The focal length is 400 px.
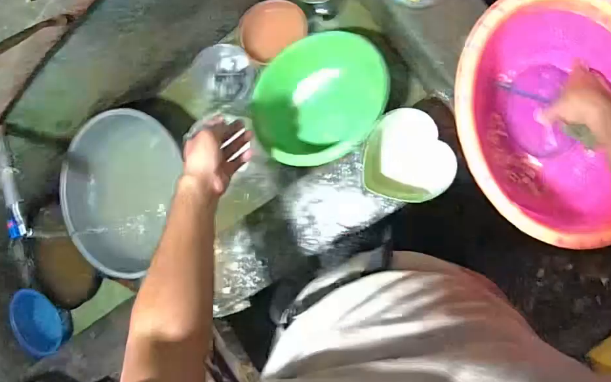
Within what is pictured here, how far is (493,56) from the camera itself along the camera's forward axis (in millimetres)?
538

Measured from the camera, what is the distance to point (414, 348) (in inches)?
10.65

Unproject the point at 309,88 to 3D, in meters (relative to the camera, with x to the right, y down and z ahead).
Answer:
(0.008, -0.220, 0.846)

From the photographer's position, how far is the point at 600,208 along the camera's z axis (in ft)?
1.591

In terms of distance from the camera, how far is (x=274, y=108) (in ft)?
2.769

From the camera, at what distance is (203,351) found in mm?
402

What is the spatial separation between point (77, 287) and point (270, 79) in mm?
825

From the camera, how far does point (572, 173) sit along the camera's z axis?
52.3cm

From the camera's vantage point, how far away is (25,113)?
69.7 cm

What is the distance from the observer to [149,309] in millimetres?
395

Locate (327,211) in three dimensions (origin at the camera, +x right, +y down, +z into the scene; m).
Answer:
(0.037, 0.035, 0.699)

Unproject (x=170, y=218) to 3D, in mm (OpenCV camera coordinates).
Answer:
(-174, 35, 500)

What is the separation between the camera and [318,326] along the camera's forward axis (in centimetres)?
34.2

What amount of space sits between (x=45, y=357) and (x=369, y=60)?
46.83 inches

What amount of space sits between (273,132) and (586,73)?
0.609 m

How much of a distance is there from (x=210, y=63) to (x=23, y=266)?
92.3cm
